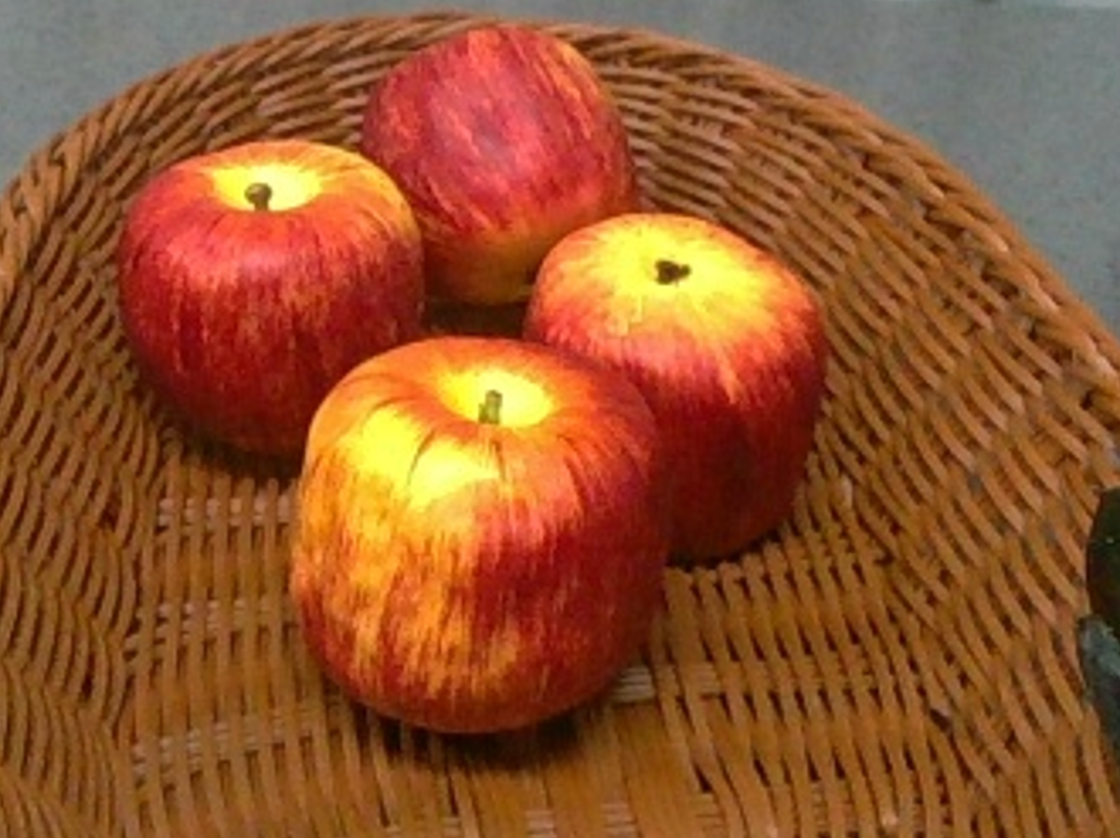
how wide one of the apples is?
67 millimetres

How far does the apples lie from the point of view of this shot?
226 millimetres

